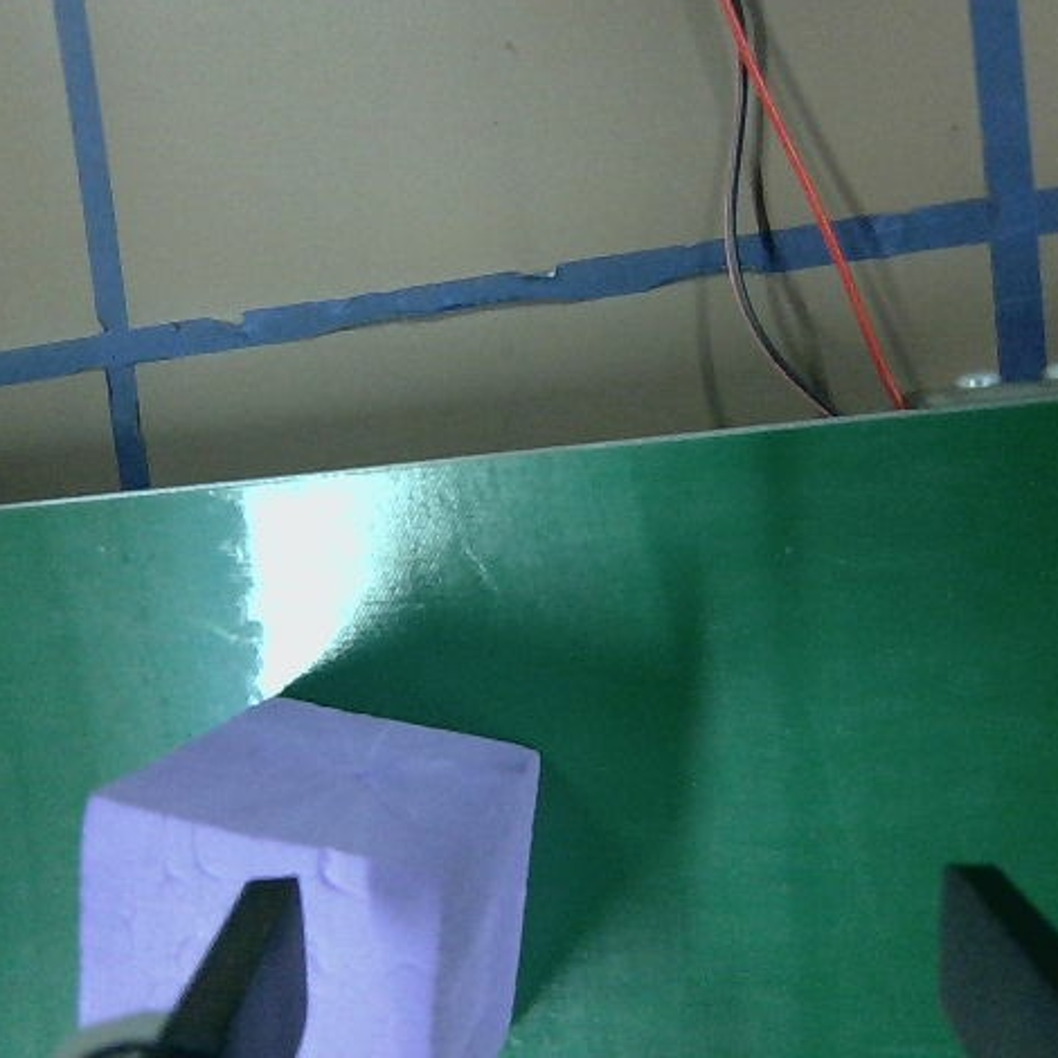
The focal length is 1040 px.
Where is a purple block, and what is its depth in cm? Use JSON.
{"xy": [320, 888], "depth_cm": 16.0}
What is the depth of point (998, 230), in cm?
23.5
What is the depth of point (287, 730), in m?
0.202
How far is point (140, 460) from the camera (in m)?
0.301
